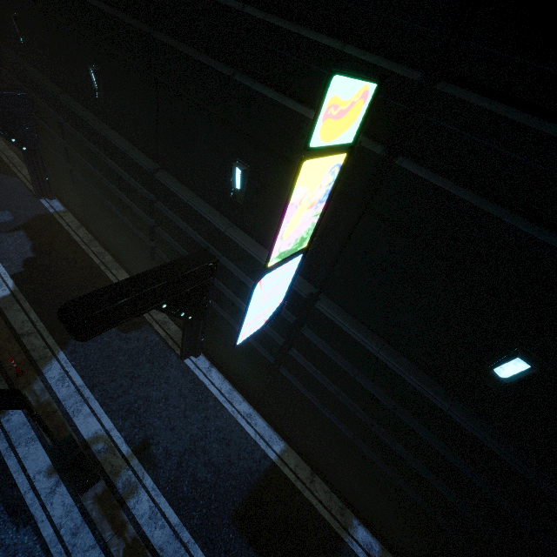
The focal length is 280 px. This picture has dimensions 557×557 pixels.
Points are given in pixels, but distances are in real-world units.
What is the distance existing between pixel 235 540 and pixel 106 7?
13693 mm

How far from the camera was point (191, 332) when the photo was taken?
9602mm

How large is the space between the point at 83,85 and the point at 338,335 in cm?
1105

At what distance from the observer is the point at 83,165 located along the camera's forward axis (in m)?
10.9

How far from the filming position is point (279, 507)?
812cm

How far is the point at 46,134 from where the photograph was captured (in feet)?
39.6

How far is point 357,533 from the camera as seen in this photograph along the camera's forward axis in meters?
8.19

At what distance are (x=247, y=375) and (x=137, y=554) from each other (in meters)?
4.97

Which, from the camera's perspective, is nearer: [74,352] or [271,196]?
[271,196]

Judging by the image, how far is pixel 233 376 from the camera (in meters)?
10.3

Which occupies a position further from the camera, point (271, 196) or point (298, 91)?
point (271, 196)

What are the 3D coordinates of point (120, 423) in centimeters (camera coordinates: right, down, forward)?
(-482, 442, 850)

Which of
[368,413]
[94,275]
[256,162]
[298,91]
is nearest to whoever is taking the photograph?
[298,91]

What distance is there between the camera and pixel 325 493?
8703mm

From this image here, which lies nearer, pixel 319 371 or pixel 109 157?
pixel 319 371

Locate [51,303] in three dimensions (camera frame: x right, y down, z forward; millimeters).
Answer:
(-8649, 946, 10625)

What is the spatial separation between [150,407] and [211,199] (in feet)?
22.8

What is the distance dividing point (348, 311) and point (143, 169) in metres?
7.17

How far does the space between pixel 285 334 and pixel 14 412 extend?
8149 millimetres

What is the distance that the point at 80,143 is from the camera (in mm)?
10273

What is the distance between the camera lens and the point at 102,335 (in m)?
10.3

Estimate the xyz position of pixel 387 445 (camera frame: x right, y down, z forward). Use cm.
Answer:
(248, 378, 632)

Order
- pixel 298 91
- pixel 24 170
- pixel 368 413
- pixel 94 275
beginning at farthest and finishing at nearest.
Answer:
pixel 24 170 → pixel 94 275 → pixel 368 413 → pixel 298 91
